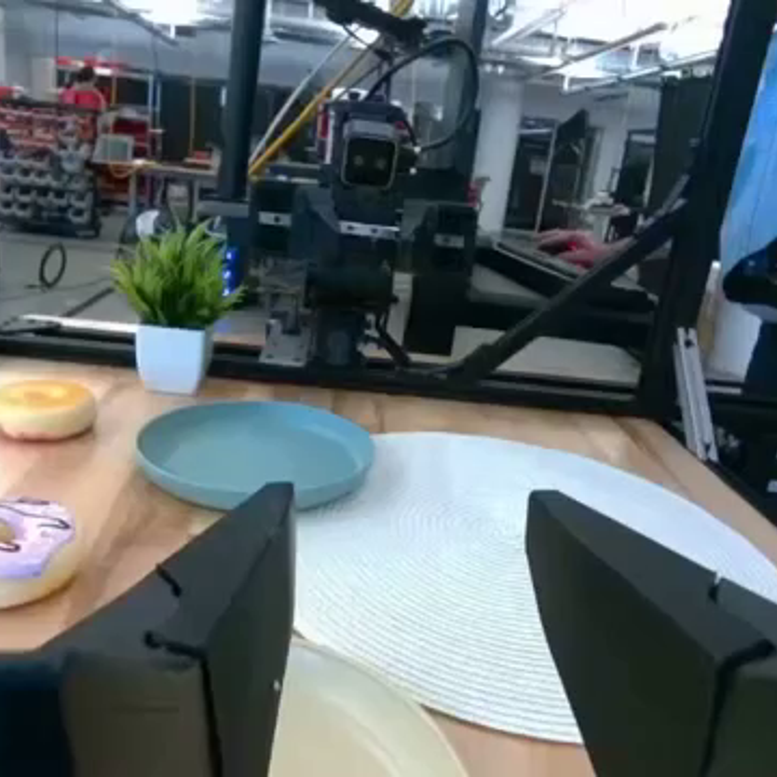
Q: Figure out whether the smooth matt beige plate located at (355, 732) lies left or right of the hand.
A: Left, no doubt.
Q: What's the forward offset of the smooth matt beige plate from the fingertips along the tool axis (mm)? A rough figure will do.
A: Around 114 mm forward.
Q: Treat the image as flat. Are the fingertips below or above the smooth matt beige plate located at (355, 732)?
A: In the image, the fingertips are above the smooth matt beige plate located at (355, 732).
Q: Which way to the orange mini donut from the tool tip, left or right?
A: Left.
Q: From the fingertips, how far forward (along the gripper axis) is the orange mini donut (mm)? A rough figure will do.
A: It's 337 mm.
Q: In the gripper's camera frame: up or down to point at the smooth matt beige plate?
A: It's down.
